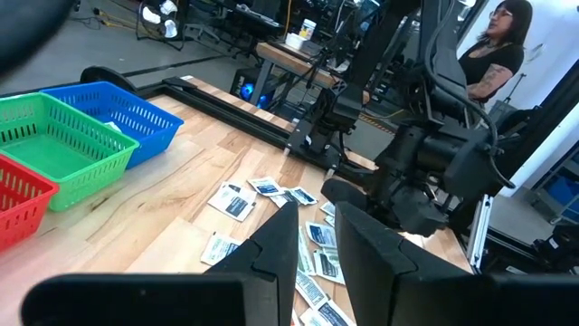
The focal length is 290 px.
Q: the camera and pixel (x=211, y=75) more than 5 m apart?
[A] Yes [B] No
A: B
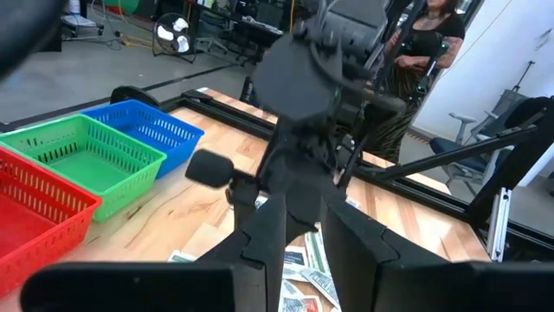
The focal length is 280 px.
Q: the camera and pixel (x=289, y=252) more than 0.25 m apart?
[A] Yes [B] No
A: A
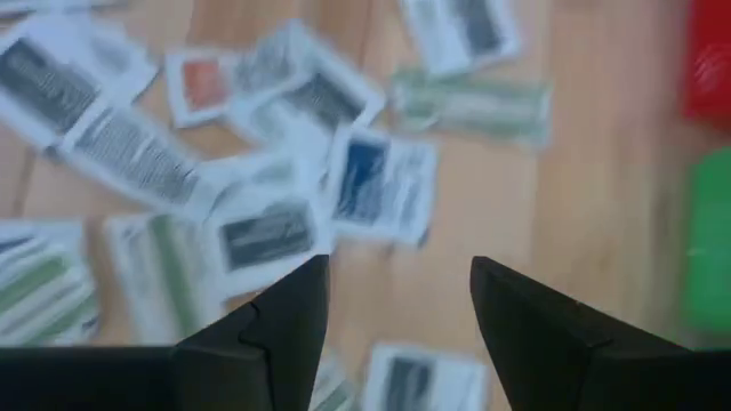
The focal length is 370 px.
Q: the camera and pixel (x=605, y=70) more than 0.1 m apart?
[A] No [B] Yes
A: B
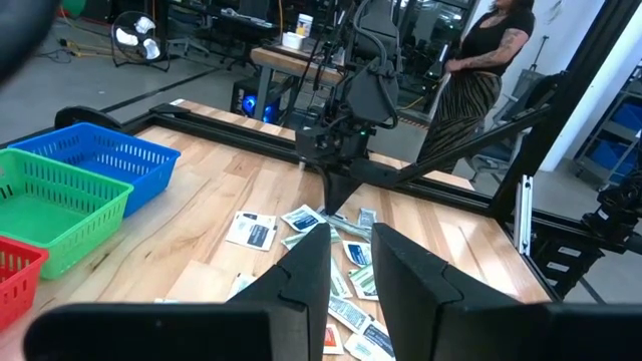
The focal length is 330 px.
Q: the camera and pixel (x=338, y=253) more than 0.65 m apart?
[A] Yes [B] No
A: B
